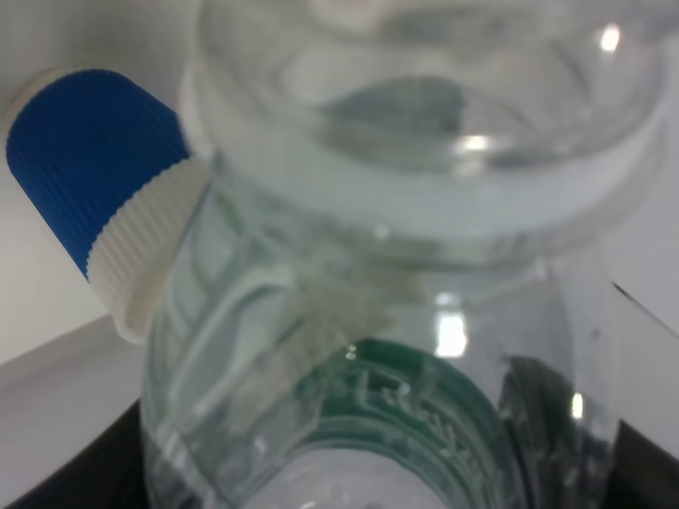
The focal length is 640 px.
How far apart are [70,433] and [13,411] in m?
0.051

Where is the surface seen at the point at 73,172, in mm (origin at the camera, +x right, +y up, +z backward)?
(-96, 30, -233)

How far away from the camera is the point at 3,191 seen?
264mm

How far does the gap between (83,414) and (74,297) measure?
122 millimetres

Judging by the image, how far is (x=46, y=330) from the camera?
364 mm

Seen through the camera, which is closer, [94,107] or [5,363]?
[94,107]

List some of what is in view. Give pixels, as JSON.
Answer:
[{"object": "bottle", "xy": [403, 319]}]

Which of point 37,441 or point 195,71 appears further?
point 37,441

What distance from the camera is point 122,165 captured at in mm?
230

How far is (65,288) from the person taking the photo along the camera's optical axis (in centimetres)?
35.0

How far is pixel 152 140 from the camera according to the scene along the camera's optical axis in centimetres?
23.8

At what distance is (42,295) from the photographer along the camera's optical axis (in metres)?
0.338

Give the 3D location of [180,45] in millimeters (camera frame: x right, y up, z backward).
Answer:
(-70, 91, -281)

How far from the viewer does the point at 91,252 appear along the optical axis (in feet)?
0.740

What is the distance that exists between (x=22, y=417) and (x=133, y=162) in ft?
0.821

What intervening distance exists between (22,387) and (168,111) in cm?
22.5

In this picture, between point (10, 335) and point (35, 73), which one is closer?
point (35, 73)

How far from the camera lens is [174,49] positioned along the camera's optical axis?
0.921ft
